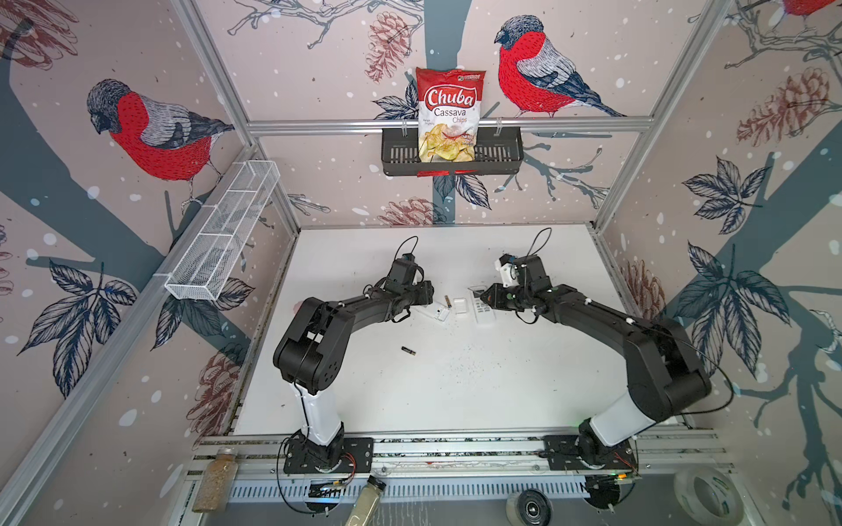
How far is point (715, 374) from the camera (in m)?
0.77
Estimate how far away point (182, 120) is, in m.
0.74
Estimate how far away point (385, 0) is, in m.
0.75
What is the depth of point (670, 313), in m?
0.91
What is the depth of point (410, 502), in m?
0.69
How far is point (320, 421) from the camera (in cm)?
58.8
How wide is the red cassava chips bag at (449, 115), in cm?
16.6
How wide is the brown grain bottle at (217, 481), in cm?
6.7
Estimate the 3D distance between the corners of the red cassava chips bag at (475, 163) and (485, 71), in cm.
23.5
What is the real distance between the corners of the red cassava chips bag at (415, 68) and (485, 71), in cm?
18.4
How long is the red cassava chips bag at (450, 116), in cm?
23.4
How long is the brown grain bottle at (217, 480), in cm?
11.7
